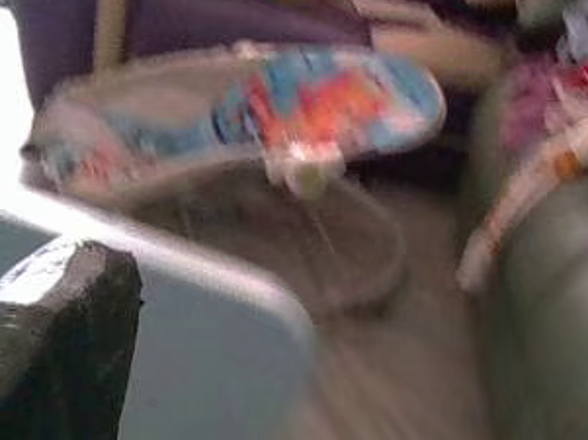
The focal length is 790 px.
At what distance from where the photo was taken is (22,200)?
38.9 centimetres

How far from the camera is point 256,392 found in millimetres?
380

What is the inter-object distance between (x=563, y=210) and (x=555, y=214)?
12 mm

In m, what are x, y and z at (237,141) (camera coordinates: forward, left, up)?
(1.406, 0.098, 0.138)

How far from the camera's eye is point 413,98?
53.40 inches

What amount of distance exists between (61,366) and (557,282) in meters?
0.918

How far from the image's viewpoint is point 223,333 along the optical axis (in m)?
0.374

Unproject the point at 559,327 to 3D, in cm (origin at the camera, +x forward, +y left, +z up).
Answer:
(88.5, -30.1, -12.2)

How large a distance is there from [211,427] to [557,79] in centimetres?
98.4

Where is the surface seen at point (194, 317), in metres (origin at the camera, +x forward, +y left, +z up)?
(0.373, 0.046, -0.045)

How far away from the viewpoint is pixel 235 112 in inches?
56.78

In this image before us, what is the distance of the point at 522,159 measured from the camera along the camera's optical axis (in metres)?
1.138

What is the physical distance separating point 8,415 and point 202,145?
53.30 inches

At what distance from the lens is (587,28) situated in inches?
49.09

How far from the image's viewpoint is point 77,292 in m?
0.081

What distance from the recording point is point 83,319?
0.266ft
